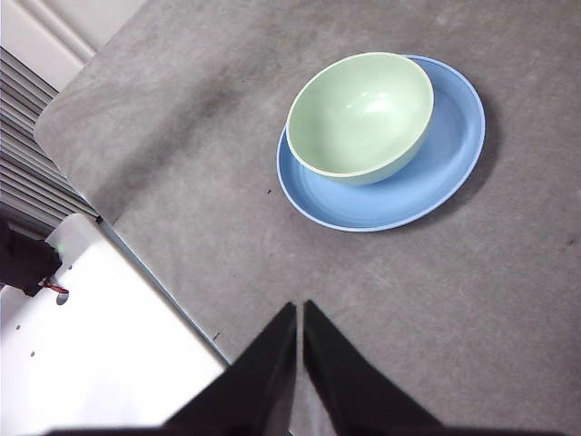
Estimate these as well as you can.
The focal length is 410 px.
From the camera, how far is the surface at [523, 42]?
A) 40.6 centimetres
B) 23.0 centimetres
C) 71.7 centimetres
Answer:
A) 40.6 centimetres
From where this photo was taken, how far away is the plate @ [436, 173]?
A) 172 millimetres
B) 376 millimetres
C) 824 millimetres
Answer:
B) 376 millimetres
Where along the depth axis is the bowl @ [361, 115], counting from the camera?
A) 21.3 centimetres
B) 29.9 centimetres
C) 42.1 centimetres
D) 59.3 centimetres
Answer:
C) 42.1 centimetres
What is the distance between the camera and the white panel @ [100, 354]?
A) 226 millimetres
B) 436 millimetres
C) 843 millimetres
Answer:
B) 436 millimetres
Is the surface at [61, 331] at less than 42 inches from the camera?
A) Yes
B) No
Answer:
A) Yes
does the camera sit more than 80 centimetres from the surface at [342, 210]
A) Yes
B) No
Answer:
B) No
